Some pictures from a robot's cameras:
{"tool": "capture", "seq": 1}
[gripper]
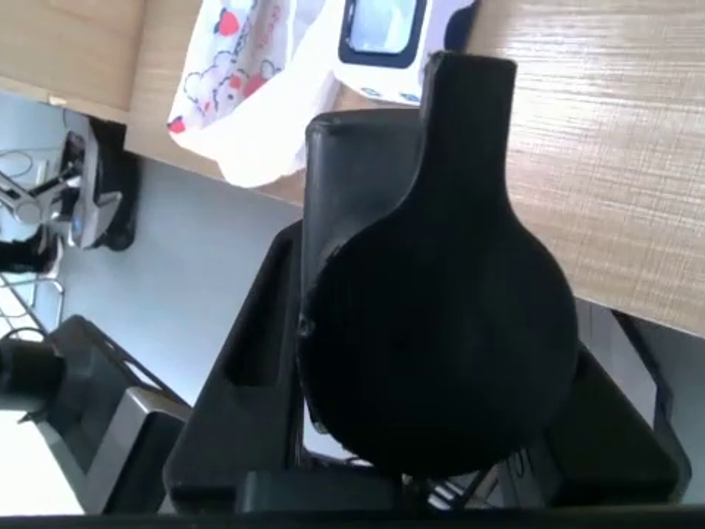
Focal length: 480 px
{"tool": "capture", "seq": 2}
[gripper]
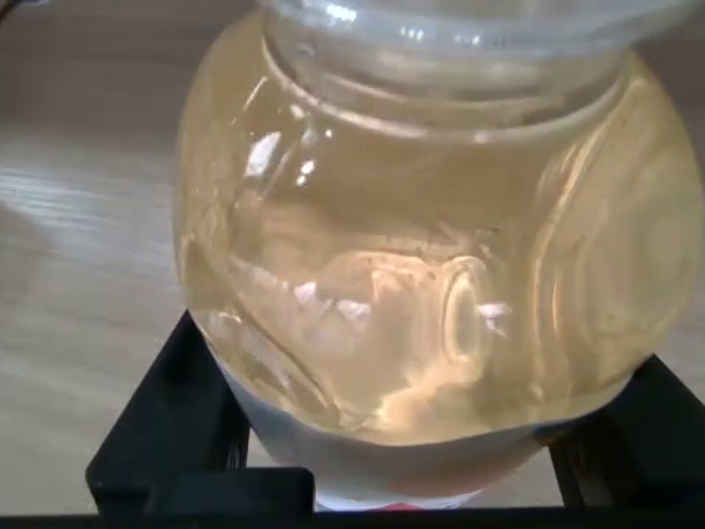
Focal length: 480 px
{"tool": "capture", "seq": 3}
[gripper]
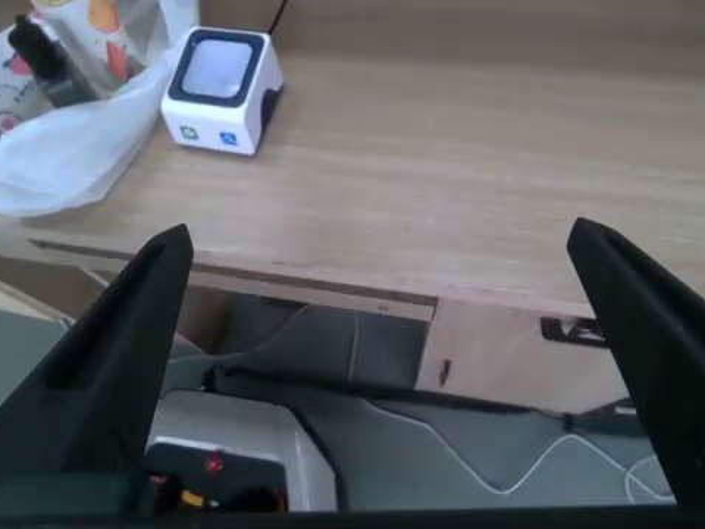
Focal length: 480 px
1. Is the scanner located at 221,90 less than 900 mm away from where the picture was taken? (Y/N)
Y
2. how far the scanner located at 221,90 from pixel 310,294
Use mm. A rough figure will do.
238 mm
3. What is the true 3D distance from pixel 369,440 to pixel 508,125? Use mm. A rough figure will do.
810 mm
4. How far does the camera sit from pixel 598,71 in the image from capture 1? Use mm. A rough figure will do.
337 mm
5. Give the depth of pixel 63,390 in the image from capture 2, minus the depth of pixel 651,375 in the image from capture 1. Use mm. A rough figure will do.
-682 mm
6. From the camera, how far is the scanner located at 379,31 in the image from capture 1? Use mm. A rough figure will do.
387 mm
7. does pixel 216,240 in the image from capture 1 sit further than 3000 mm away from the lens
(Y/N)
N
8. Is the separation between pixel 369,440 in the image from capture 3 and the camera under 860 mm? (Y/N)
N
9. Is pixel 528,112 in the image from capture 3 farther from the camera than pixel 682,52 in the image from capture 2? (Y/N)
Y
